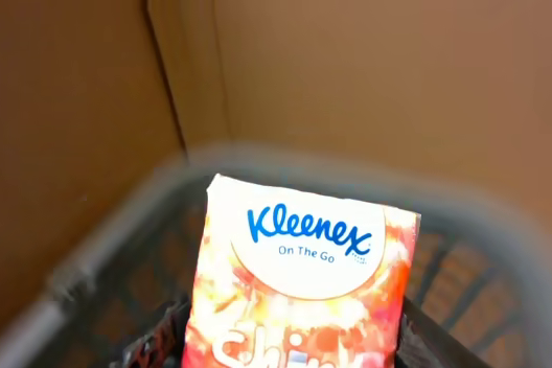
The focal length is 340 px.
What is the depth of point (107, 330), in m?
0.27
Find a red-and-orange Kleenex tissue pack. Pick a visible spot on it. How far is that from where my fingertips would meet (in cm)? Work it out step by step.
Where the fingertips would meet: pixel (284, 309), depth ~ 9.5 cm
Red-and-orange Kleenex tissue pack: pixel (303, 282), depth ~ 7.7 cm
Ahead = object depth - fingertip depth = 7.7 - 9.5 = -1.8 cm
Right of the fingertips ~ 0.4 cm
Down from the fingertips ~ -1.2 cm
Straight-line distance = sqrt(ahead**2 + right**2 + down**2) = sqrt((-1.8)**2 + 0.4**2 + (-1.2)**2) = 2.2 cm
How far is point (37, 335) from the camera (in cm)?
21.8
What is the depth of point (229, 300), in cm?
7.7
